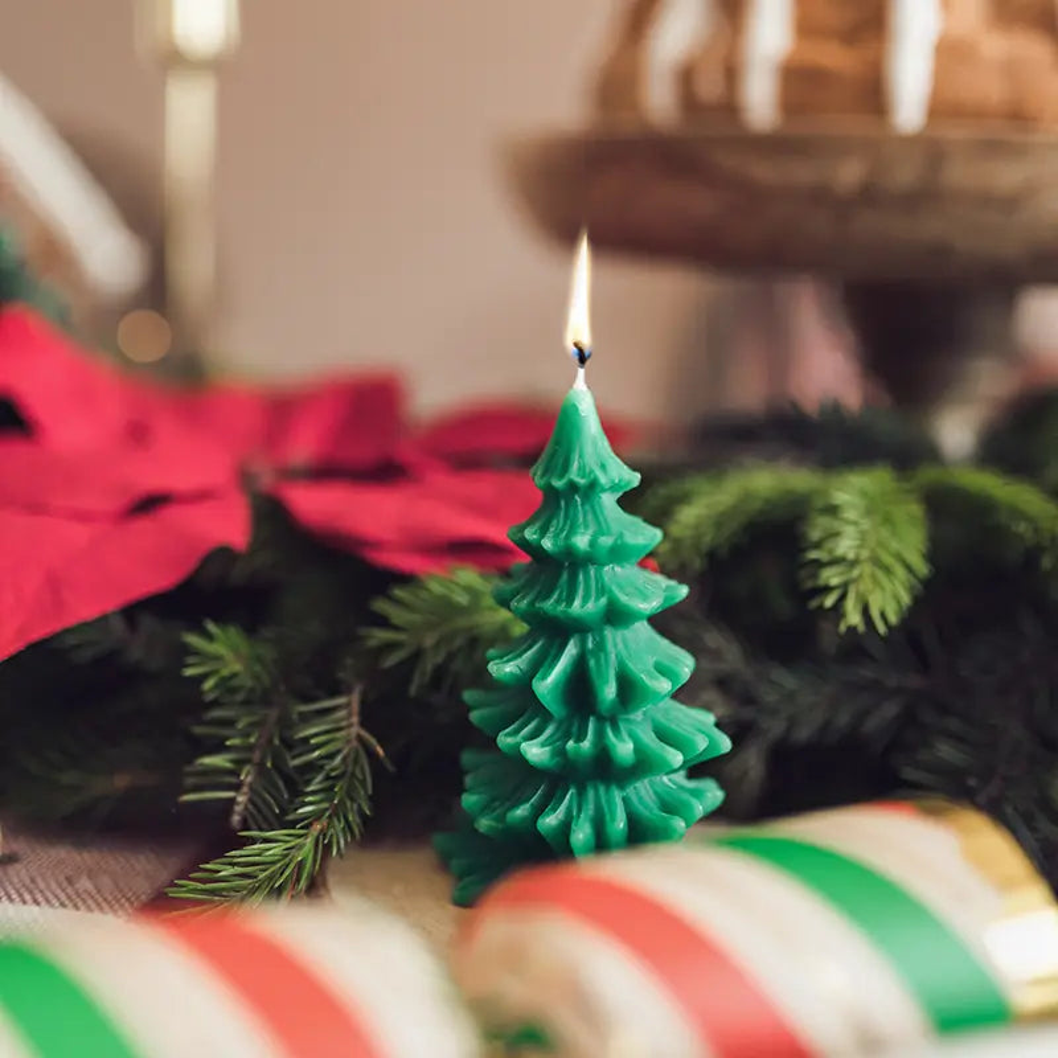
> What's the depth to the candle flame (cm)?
About 41.1 cm.
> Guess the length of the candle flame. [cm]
About 2.6 cm.
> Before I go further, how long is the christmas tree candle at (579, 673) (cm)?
About 12.3 cm.
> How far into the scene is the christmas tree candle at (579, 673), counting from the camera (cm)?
About 41.2 cm.
